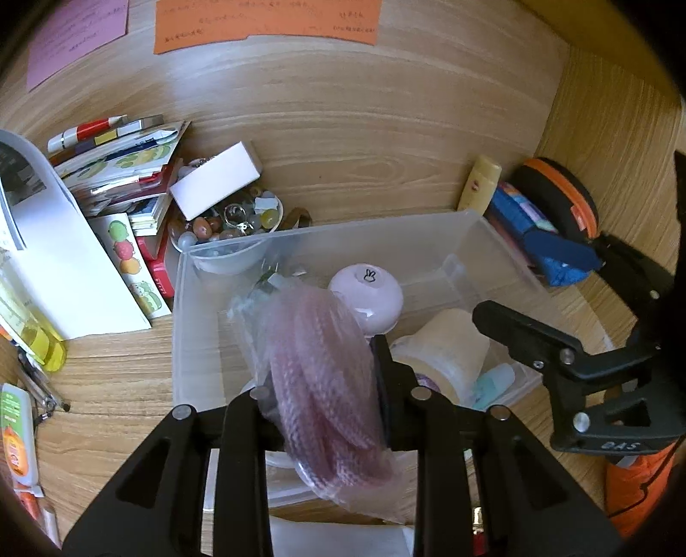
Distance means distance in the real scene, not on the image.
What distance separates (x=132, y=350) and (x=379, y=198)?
1.080ft

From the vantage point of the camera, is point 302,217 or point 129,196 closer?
point 129,196

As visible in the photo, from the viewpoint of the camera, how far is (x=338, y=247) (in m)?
0.209

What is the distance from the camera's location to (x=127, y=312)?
0.563 ft

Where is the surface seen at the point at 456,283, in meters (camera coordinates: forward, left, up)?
(0.264, -0.121, -0.007)

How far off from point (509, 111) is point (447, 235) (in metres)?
0.240

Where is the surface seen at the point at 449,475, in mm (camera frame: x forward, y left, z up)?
(45, -25, -47)

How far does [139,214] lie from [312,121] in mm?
184

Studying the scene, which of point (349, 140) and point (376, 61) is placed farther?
point (349, 140)

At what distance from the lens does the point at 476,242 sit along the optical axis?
0.233m

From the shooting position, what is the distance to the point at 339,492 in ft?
0.204

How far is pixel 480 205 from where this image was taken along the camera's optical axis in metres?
0.322

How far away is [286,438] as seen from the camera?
66mm

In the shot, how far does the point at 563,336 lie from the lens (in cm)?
7.7

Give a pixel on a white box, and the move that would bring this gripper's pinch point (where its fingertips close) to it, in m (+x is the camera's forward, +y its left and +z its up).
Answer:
(214,179), offset (0.047, 0.100, 0.111)

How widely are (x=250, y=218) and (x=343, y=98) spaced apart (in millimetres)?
153

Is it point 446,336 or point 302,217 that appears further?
point 302,217

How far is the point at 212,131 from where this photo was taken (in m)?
0.205
